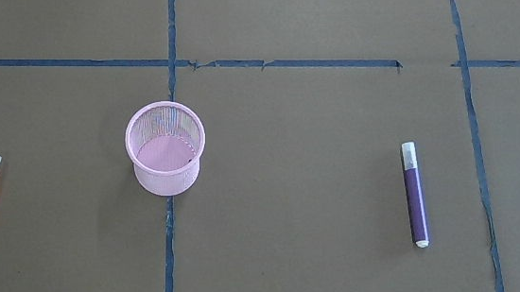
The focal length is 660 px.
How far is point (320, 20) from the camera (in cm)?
92.7
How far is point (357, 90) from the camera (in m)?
0.889
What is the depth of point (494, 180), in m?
0.843
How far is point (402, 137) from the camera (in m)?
0.862
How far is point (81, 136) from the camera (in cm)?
85.9
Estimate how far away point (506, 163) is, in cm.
85.1
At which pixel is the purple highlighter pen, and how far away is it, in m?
(416, 204), 0.825 m
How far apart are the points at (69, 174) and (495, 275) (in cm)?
53.9
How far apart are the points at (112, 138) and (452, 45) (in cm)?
48.3
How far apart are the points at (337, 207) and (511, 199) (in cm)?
22.0
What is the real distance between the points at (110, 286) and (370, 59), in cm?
46.0
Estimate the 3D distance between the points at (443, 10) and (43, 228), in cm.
62.3
